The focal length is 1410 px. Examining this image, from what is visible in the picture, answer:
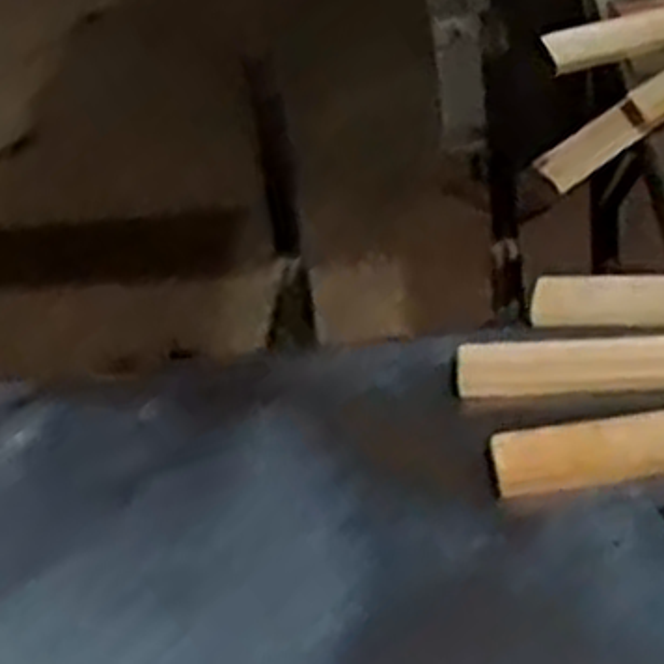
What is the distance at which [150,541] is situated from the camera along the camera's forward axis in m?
1.052

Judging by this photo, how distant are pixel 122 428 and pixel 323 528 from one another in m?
0.234

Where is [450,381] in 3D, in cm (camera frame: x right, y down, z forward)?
(9.6, 4.0, 113.8)

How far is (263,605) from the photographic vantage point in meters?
0.979

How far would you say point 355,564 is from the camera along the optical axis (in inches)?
39.35

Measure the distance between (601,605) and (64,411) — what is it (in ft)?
1.645

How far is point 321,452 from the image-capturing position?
1098 mm

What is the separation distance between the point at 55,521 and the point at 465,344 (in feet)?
1.161

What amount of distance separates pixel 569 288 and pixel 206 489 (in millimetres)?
359

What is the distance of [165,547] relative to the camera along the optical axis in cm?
104.3

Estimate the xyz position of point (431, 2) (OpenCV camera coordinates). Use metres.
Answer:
(0.202, -0.666, 2.829)

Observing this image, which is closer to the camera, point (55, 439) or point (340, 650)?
point (340, 650)

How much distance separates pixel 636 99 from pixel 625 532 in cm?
62.5

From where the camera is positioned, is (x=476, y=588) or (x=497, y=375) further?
(x=497, y=375)

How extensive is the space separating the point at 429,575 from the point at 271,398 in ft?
0.801

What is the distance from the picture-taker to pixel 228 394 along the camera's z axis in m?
1.193

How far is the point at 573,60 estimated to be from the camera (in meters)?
1.645

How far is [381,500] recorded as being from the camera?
1.055 meters

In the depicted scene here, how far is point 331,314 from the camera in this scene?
2447 millimetres

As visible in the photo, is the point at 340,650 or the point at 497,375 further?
the point at 497,375

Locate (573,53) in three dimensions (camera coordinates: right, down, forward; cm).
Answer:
(28.4, -32.8, 163.6)
